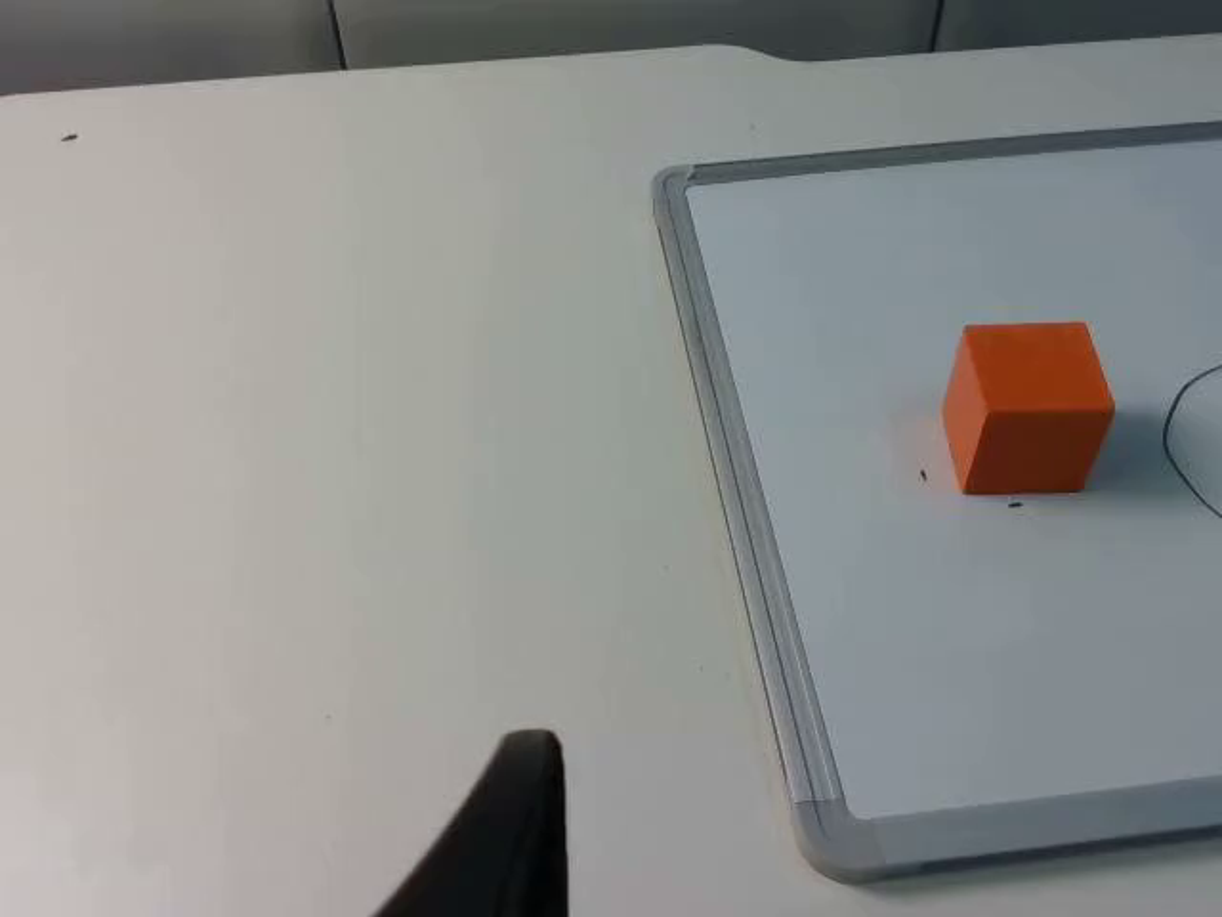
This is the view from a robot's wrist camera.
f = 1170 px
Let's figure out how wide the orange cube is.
7.1 cm.
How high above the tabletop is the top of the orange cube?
6.2 cm.
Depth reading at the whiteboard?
43.4 cm.
